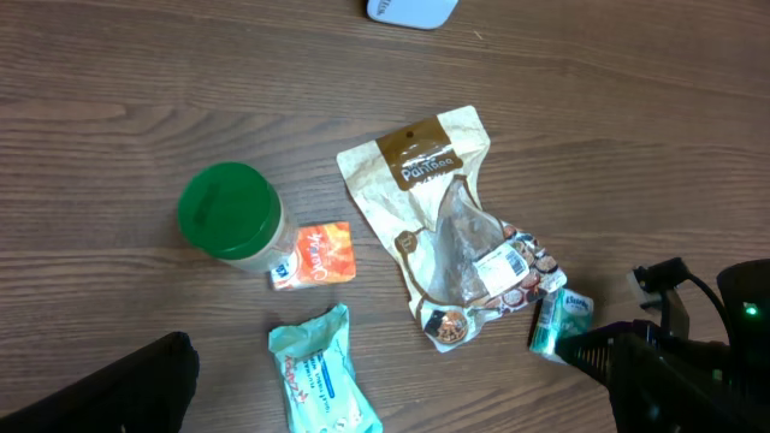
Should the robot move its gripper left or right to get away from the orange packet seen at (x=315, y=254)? right
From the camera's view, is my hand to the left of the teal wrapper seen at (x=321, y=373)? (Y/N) N
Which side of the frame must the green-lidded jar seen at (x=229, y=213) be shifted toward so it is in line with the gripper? right
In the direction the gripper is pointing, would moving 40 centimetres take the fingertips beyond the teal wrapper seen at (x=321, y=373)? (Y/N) Y
